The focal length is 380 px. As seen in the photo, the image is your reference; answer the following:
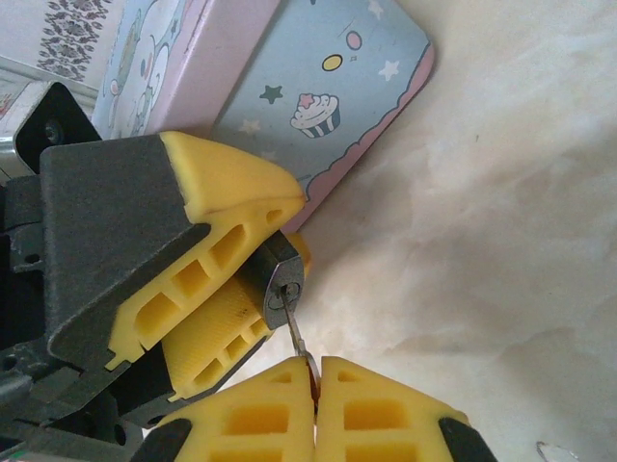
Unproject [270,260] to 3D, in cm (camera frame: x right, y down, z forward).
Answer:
(-1.1, 0.7, 10.9)

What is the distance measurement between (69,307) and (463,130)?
11.6 cm

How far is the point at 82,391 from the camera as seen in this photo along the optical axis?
3.34 inches

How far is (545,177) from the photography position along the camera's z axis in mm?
98

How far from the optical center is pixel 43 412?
0.269 feet

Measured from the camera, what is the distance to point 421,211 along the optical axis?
12.7 cm

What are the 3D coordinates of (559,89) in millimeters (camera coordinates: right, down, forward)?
(66, -39, 99)

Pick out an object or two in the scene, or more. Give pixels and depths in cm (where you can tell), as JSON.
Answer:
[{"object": "tin", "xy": [328, 96], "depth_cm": 12.5}, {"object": "key", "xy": [297, 337]}, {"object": "padlock", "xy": [281, 281], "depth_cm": 11.4}]

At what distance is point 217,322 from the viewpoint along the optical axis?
0.373 feet

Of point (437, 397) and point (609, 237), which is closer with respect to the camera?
point (609, 237)

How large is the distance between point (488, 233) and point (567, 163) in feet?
0.09

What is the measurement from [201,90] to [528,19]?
9.7 cm

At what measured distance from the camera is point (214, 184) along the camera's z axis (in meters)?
0.09

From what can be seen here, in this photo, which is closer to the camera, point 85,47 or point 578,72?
point 578,72

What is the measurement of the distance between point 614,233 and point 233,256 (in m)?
0.09

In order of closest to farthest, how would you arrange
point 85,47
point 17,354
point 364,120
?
point 17,354 < point 364,120 < point 85,47

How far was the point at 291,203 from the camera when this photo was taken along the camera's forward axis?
11.1cm

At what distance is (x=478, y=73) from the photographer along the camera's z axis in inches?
4.63
